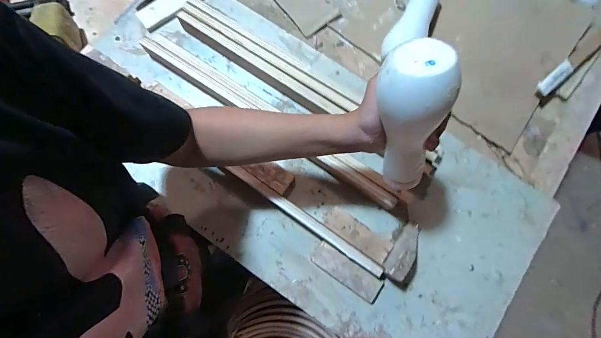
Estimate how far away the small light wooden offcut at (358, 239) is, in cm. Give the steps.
Edge pixels: (326, 213), (386, 254)
Real span ≈ 10.7 cm
Span in pixels = √((386 − 326)² + (254 − 213)²) = 73 px
Focal length ≈ 310 px
Distance = focal length × real span / span in pixels = 310 × 10.7 / 73 = 45.4 cm
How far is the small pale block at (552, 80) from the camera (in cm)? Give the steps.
Edge pixels: (536, 95), (571, 64)
Real span ≈ 7.7 cm
Span in pixels = √((571 − 536)² + (95 − 64)²) = 47 px
Distance = focal length × real span / span in pixels = 310 × 7.7 / 47 = 50.8 cm
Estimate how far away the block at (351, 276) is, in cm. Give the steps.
Edge pixels: (313, 250), (378, 294)
Real span ≈ 11.3 cm
Span in pixels = √((378 − 313)² + (294 − 250)²) = 78 px
Distance = focal length × real span / span in pixels = 310 × 11.3 / 78 = 44.9 cm
